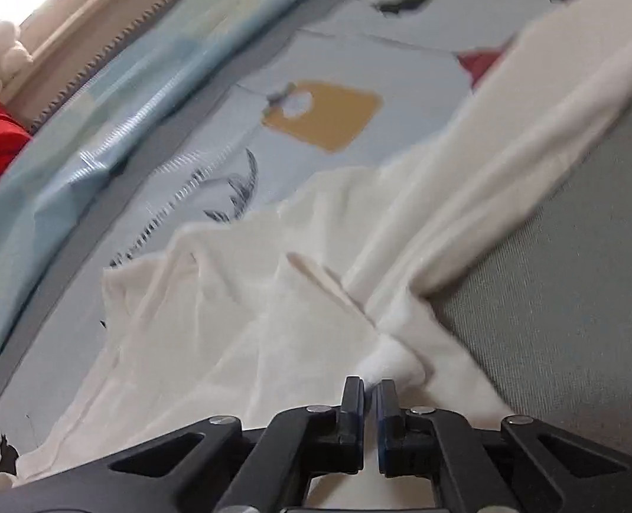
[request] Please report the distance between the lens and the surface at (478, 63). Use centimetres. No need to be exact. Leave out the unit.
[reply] 29
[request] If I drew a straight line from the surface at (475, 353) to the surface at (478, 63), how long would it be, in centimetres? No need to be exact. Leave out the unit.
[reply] 22
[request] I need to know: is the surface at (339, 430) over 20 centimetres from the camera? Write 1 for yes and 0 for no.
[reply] 0
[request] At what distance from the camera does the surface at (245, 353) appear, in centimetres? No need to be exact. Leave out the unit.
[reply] 23
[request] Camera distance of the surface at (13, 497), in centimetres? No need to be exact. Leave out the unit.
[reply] 5
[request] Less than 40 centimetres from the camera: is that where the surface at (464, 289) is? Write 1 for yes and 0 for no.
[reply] 1
